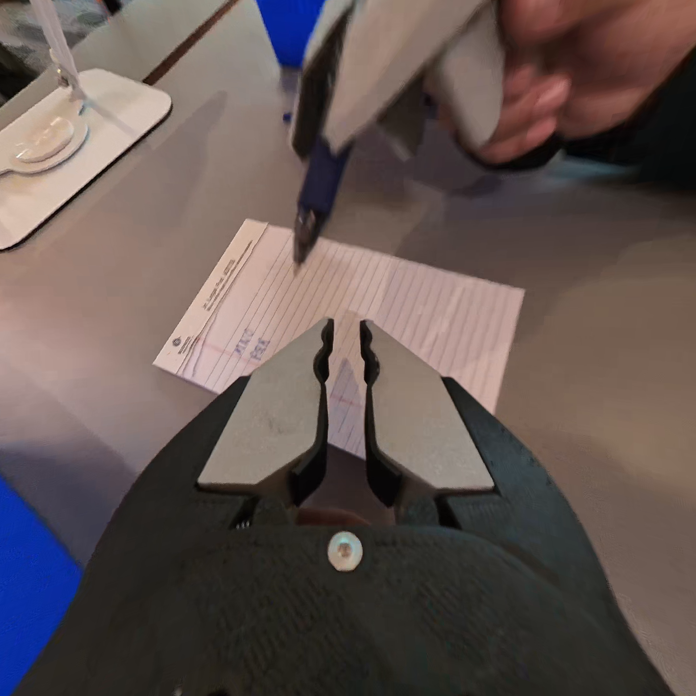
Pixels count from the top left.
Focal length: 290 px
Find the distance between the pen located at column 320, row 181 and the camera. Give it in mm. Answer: 84 mm
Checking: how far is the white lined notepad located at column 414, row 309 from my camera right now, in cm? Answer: 18.5 cm
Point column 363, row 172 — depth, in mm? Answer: 235 mm
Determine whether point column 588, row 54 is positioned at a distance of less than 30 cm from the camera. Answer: Yes
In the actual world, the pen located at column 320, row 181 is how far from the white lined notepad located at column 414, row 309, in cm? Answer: 11.5 cm
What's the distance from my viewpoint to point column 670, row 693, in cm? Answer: 4.0 cm
